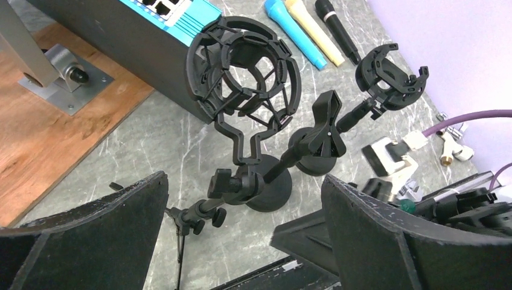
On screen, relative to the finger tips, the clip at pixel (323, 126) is higher.
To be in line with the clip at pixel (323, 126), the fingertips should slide 8.3 centimetres right.
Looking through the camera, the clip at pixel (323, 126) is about 29.7 centimetres away.
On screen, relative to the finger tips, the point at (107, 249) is lower.
